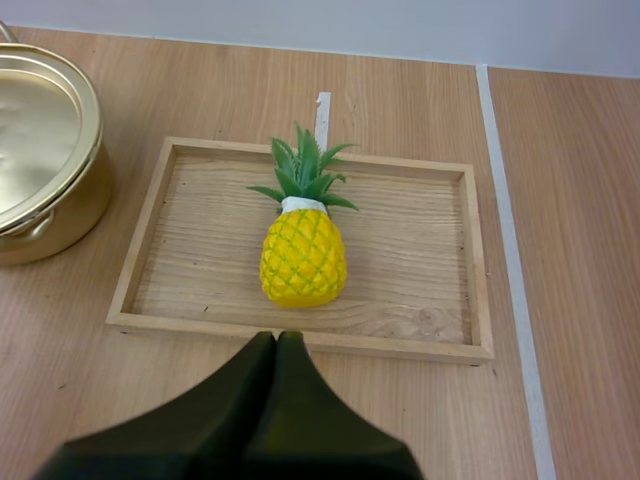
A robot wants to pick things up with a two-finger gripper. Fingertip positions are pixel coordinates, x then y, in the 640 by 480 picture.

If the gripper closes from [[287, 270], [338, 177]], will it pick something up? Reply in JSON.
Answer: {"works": false, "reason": "too_narrow"}

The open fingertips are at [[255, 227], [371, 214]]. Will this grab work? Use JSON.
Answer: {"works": true}

